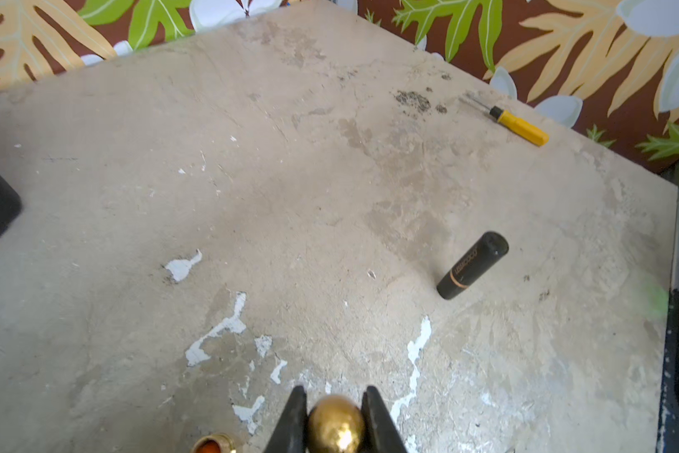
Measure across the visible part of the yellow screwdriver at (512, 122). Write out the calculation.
Actual size ≈ 14.1 cm
Opposite edges: (465, 95), (546, 142)
Size in the image = √((546 − 465)² + (142 − 95)²) = 94 px
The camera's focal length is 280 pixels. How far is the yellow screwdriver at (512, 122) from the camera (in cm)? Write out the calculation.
Depth = focal length × actual size ÷ size in the image = 280 × 14.1 ÷ 94 = 42.0 cm
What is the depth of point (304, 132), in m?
0.361
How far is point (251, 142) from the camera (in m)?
0.340
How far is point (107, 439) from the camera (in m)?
0.180
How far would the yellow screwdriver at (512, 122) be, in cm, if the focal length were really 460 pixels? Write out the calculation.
Depth = focal length × actual size ÷ size in the image = 460 × 14.1 ÷ 94 = 69.0 cm
